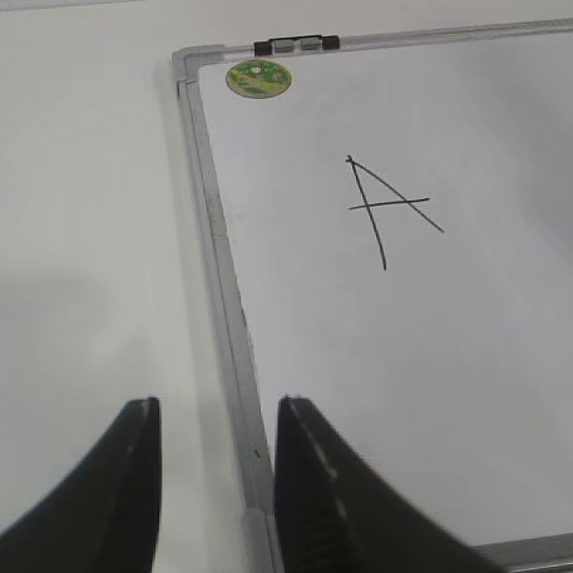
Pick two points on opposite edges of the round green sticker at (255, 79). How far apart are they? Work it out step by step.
Real size ≈ 5.6 cm
Endpoints: (227, 79), (291, 79)
Size in pixels = 291 - 227 = 64 px
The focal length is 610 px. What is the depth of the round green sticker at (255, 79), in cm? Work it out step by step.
Distance from the camera = focal length * real size / size in pixels = 610 * 5.6 / 64 = 53.4 cm
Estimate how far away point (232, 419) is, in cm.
34.1
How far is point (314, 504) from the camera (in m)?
0.086
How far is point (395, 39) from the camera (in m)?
0.579
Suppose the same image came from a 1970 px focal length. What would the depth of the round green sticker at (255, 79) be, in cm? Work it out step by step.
Distance from the camera = focal length * real size / size in pixels = 1970 * 5.6 / 64 = 172.4 cm
